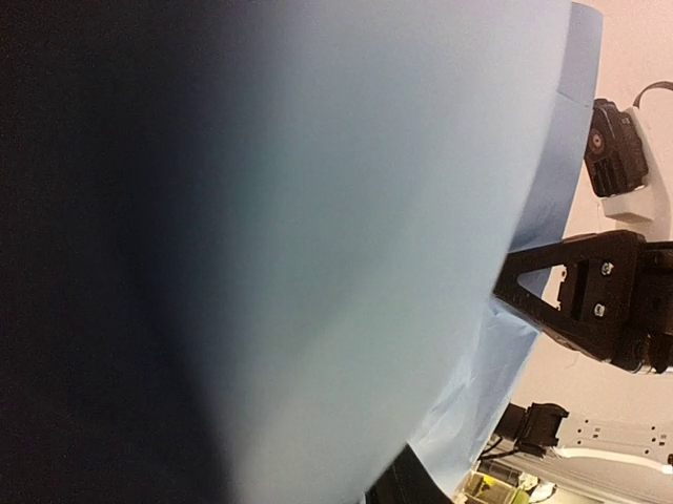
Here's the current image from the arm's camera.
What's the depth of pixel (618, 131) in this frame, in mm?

Close to 145 mm.

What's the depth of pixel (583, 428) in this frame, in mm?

Close to 424 mm.

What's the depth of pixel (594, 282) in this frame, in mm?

Close to 145 mm.

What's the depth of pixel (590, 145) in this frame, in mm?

Close to 170 mm.

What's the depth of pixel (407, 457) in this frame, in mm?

Close to 68 mm.

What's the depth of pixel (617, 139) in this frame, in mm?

Close to 147 mm.

